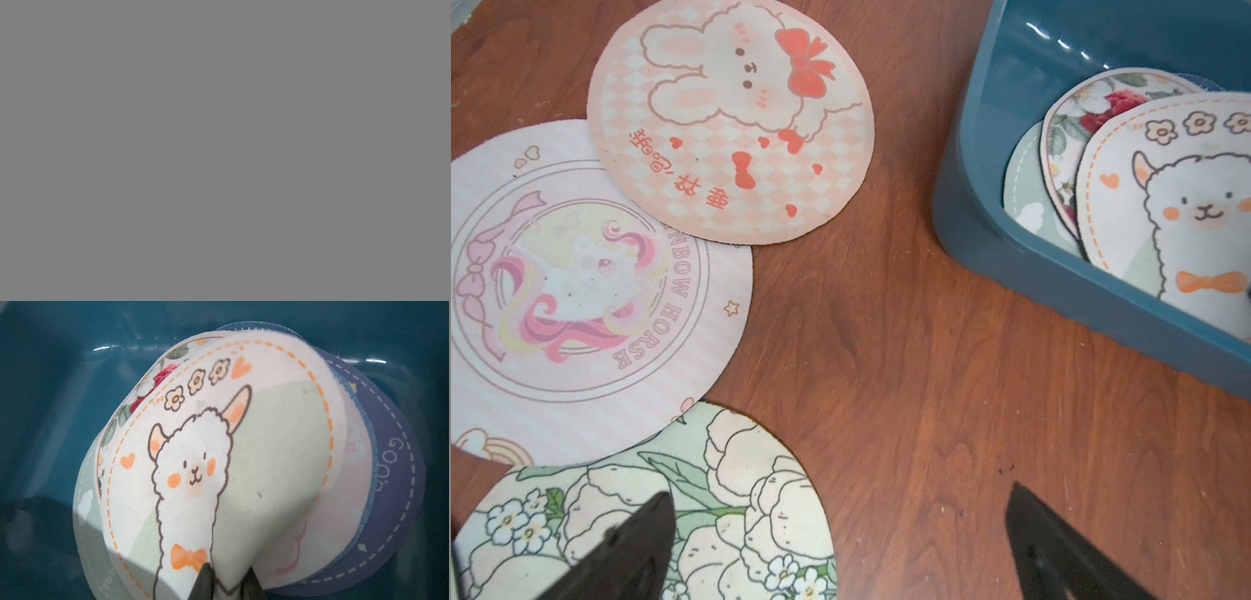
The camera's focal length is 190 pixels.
* **planar gripper move to the alpaca coaster at (200, 465):** left: 0.018 meters and up: 0.039 meters
* **the alpaca coaster at (200, 465) forward offset from the fingertips along the gripper's pointing direction:** 0.038 meters
